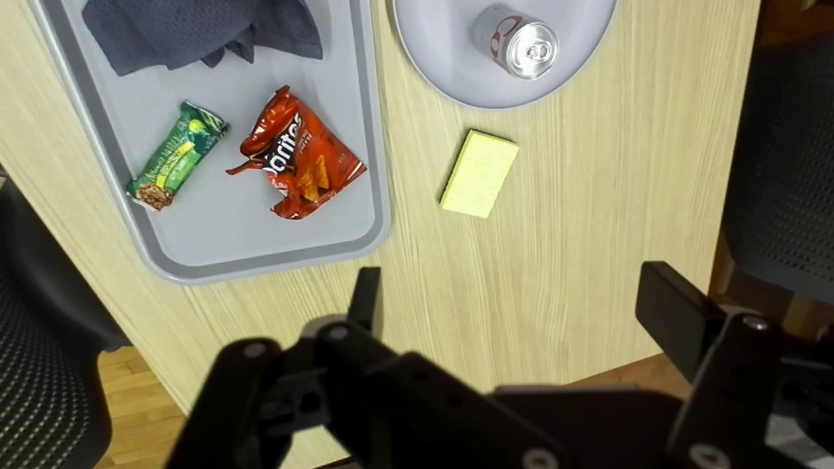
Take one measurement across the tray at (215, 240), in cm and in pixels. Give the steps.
Physical size ≈ 30.3 cm
Edges: (92, 144), (380, 116)
Size in pixels = sqrt((380 - 92)^2 + (144 - 116)^2) = 289 px
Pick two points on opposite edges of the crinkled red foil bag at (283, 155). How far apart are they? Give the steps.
Physical size ≈ 11.8 cm
Edges: (255, 126), (327, 200)
Size in pixels = sqrt((327 - 255)^2 + (200 - 126)^2) = 103 px
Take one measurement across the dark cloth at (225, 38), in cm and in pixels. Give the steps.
Physical size ≈ 21.2 cm
Edges: (95, 38), (320, 38)
Size in pixels = 320 - 95 = 225 px
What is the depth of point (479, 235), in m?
0.69
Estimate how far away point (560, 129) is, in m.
0.63
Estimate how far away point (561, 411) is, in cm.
8.8
